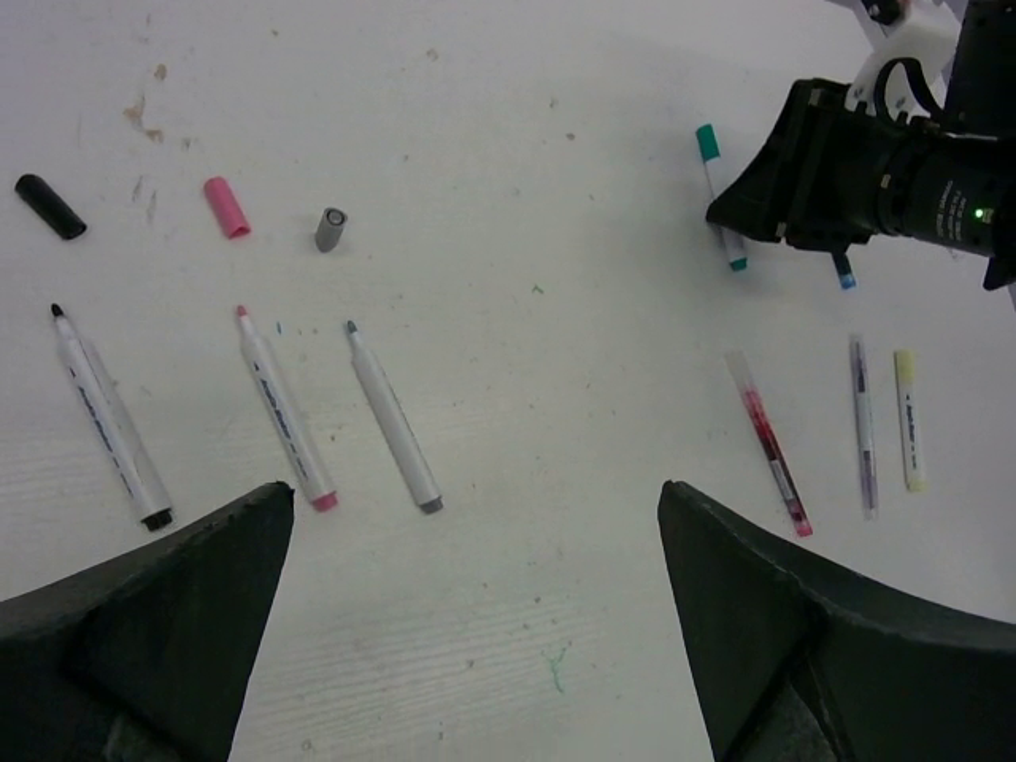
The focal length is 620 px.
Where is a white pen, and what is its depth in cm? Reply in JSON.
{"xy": [372, 377], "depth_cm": 33.3}
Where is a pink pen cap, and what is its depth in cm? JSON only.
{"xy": [219, 197], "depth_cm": 31.7}
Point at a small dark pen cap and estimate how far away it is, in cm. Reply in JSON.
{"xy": [34, 189], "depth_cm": 28.1}
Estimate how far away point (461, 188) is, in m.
0.390
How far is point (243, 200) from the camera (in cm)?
32.9
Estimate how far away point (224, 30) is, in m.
0.346
